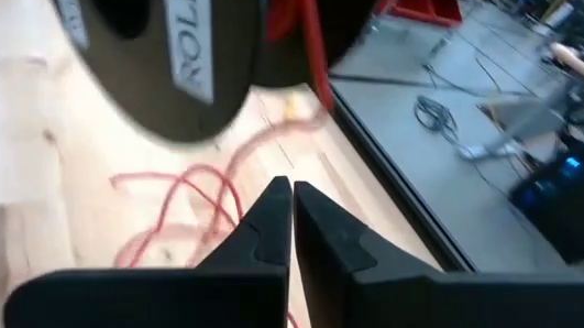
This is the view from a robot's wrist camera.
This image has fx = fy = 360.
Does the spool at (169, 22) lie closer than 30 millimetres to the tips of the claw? no
